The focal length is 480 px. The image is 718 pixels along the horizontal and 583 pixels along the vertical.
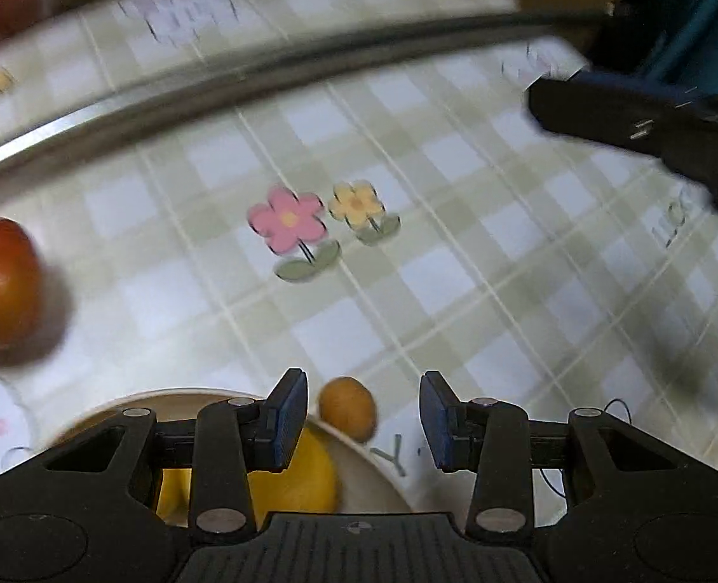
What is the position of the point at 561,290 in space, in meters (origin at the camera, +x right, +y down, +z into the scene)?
(0.121, 0.000, 0.265)

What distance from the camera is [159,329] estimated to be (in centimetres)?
21.1

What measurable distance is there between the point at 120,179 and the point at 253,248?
8.9 centimetres

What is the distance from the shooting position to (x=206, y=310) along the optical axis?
0.220 m

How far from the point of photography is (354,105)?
11.39 inches

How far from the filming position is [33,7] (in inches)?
15.19

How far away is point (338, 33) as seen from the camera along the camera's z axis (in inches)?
11.08

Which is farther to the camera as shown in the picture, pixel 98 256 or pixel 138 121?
pixel 138 121

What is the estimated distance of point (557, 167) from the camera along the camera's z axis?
12.02 inches

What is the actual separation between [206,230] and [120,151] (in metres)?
0.078

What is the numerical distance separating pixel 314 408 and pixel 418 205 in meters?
0.129

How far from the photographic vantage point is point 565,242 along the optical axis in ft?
0.919

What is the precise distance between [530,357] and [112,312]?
0.713 ft

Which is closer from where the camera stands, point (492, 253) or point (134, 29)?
point (492, 253)

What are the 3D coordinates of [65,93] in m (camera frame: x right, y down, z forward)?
(-0.198, -0.130, 0.252)

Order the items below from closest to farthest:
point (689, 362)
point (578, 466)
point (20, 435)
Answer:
1. point (578, 466)
2. point (20, 435)
3. point (689, 362)

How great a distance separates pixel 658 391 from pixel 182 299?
0.936ft

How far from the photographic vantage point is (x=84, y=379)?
0.193 metres

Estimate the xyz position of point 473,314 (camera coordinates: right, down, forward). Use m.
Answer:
(0.061, 0.013, 0.248)

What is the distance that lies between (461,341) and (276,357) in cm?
9.4

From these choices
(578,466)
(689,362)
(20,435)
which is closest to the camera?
(578,466)

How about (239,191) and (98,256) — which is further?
(239,191)

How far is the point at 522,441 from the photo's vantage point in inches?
3.30
